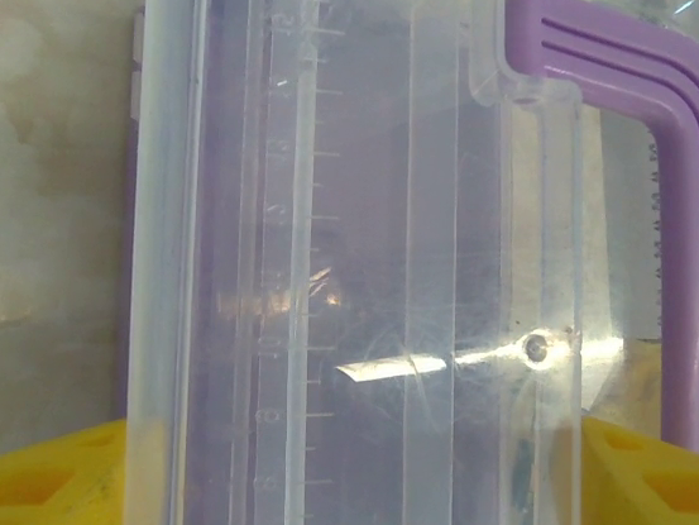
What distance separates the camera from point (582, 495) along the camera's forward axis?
77mm

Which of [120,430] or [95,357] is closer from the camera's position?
[120,430]

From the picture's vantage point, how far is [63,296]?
173 millimetres

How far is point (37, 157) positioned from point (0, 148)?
0.035ft

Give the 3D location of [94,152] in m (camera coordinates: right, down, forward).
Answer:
(-0.093, -0.040, 0.181)

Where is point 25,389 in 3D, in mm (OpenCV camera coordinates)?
(-108, 42, 165)

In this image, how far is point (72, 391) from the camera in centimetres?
17.5

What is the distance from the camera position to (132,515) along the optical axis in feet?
0.255

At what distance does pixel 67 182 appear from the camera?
0.573 ft

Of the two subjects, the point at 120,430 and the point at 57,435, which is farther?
the point at 57,435

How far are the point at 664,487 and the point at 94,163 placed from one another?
0.190 metres

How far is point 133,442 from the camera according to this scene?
0.080 metres

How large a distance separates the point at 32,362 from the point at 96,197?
61mm

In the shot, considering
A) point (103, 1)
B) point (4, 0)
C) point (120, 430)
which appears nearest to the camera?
point (120, 430)

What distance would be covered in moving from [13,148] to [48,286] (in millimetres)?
47

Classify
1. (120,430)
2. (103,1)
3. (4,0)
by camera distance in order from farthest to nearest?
(103,1), (4,0), (120,430)

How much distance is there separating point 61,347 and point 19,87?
0.292 ft

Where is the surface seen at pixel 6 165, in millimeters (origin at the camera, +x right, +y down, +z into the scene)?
(-112, -32, 162)

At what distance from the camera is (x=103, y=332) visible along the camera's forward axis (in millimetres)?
182

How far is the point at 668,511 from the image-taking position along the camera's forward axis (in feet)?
0.201

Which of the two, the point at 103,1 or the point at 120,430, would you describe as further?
the point at 103,1

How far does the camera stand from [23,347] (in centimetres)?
16.5

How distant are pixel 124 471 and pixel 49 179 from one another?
0.133 meters
